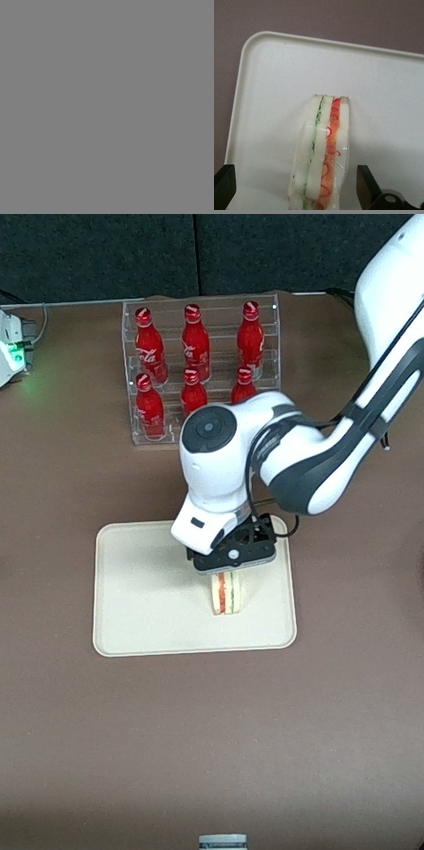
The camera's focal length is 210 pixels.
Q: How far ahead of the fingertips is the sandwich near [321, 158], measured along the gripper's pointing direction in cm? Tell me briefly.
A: 4 cm along the approach axis.
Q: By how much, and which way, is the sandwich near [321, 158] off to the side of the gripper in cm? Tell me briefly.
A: For the sandwich near [321, 158]: 2 cm to the right.
